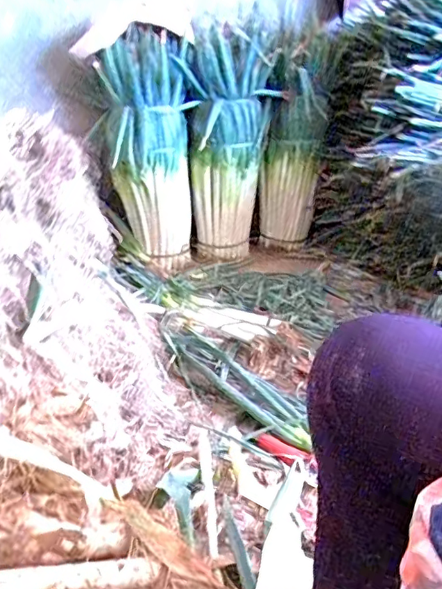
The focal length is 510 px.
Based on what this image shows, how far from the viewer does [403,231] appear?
1.687 m

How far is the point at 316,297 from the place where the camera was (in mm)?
1575

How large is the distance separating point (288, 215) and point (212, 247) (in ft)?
1.121

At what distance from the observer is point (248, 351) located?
50.21 inches

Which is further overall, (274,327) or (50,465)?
(274,327)

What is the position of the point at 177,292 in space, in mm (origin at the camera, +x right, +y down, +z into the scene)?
(-131, -5, 1529)

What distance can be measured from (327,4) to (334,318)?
1073mm

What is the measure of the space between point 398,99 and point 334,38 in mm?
327

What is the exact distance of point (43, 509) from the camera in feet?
1.819

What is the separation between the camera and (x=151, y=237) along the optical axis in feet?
6.018

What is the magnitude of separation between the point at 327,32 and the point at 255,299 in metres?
0.958

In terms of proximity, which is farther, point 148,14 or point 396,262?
point 396,262

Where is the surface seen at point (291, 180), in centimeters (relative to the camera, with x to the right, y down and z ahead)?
(26.6, -43.0, 192.9)

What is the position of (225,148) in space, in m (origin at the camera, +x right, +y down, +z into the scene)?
(0.017, -0.504, 1.762)

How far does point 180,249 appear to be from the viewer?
6.098 ft

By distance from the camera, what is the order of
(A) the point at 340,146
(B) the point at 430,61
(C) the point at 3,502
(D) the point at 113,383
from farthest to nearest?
(A) the point at 340,146 > (B) the point at 430,61 > (D) the point at 113,383 > (C) the point at 3,502

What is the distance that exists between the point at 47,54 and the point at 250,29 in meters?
0.665

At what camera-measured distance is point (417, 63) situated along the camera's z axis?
1549 mm

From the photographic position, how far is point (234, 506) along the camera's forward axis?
0.810 metres

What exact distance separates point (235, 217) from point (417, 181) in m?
0.662

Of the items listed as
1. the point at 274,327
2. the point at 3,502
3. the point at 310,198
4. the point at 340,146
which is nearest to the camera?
the point at 3,502

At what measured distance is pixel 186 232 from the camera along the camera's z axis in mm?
1865
